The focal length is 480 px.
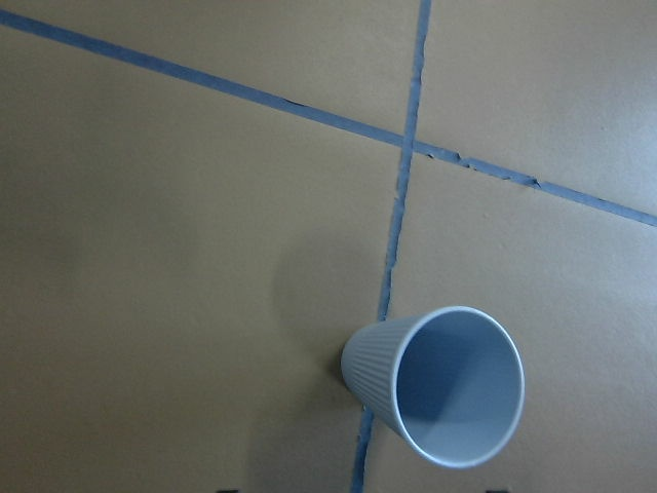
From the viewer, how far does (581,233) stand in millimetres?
434

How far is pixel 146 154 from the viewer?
1.049 feet

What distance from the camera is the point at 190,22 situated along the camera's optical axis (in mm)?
339

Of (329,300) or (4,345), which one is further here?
(329,300)

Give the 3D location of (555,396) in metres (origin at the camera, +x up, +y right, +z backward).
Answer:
(-0.126, 0.193, -0.405)

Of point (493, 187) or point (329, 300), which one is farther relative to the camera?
point (493, 187)

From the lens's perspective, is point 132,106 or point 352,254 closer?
point 132,106

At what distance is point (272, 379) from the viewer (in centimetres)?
33.1

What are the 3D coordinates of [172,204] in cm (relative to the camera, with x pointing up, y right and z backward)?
(3.0, -10.5, -32.2)

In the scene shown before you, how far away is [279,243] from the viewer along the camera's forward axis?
343 mm

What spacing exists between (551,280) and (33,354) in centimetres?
39.7

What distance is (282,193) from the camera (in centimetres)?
34.7

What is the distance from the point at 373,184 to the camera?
372 mm

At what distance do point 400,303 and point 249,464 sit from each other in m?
0.16

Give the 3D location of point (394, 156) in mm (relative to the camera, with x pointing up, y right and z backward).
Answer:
(74, 52, -380)

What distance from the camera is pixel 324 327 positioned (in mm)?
347

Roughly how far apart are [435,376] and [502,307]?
0.10m

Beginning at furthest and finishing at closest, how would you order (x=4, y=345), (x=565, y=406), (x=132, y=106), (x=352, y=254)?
(x=565, y=406) → (x=352, y=254) → (x=132, y=106) → (x=4, y=345)

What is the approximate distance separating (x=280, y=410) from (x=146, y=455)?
0.292 ft

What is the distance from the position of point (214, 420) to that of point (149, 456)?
0.144 feet

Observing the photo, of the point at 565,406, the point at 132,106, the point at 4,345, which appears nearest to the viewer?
the point at 4,345

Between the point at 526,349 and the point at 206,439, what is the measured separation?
26.4 centimetres

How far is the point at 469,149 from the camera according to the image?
0.40 m
